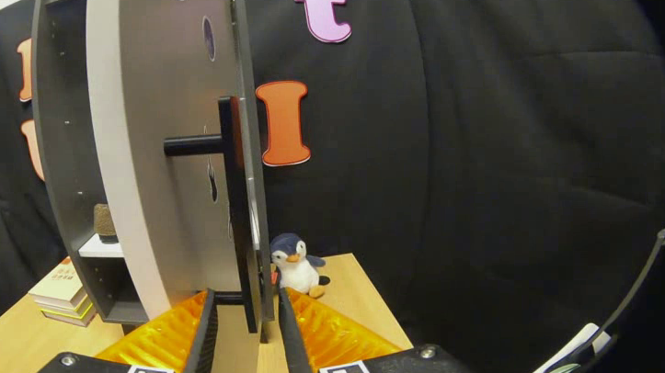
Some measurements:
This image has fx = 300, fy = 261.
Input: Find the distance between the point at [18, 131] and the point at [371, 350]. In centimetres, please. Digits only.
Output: 111.1
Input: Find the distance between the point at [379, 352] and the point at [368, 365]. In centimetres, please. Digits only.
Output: 1.4
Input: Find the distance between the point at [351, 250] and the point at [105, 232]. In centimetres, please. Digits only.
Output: 76.9
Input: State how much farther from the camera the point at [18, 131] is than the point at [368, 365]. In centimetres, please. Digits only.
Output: 47.1
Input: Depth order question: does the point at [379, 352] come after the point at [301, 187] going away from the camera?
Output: no
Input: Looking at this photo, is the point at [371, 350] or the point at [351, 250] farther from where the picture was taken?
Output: point at [351, 250]
